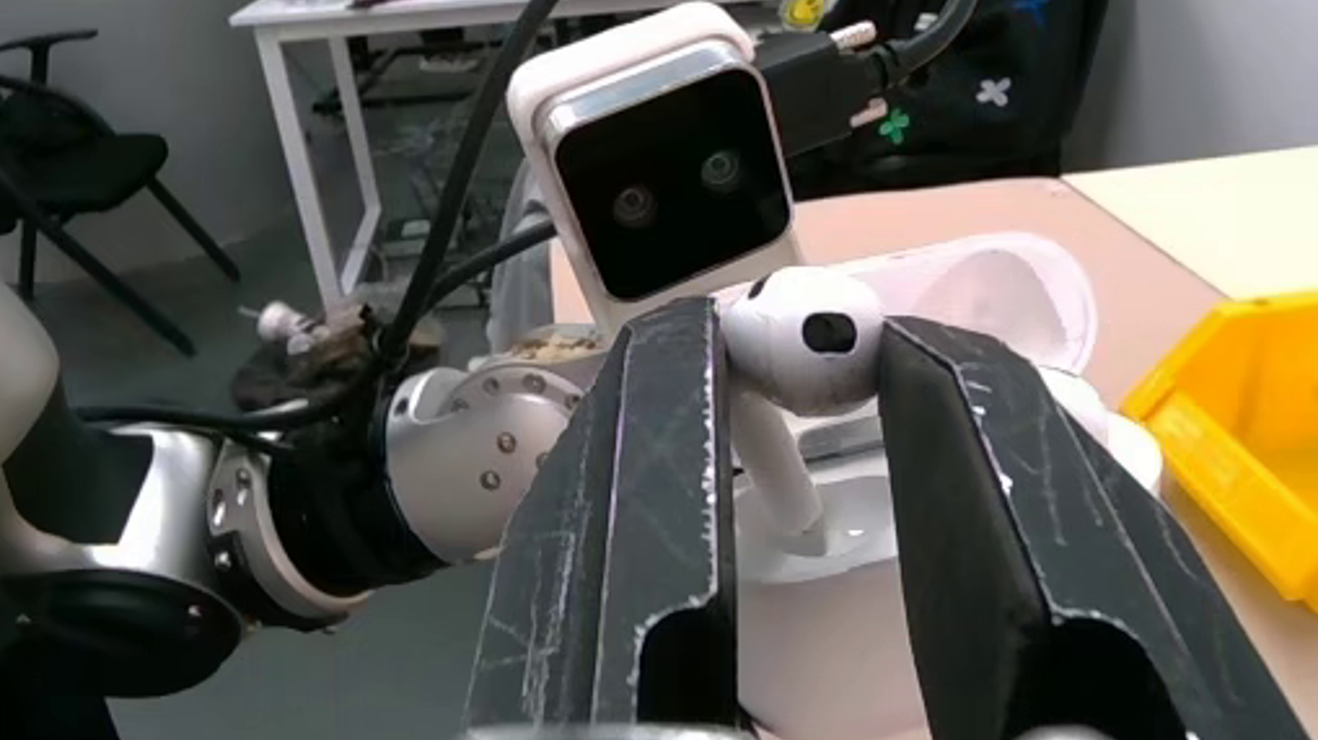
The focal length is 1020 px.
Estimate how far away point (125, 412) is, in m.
0.298
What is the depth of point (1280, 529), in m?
0.361
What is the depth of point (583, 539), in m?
0.063
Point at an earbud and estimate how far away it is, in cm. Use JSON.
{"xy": [806, 327], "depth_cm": 9.7}
